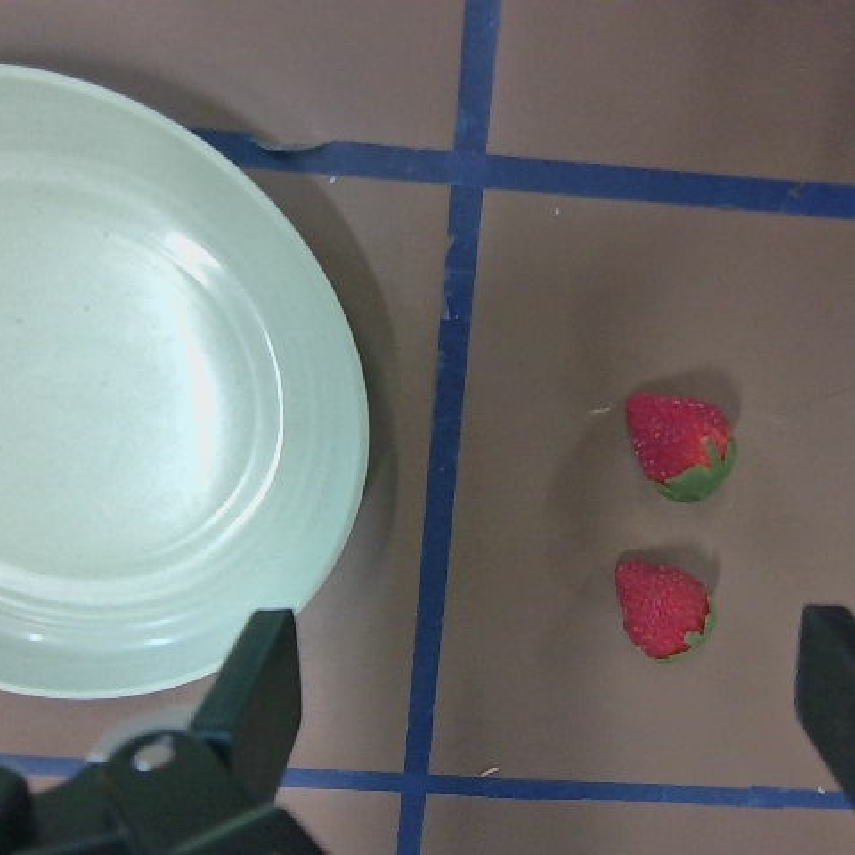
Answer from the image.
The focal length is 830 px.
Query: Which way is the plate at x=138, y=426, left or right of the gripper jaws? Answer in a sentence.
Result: To bring the tool in line with the plate at x=138, y=426, nudge it left.
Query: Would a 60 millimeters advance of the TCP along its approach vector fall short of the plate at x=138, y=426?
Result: Yes
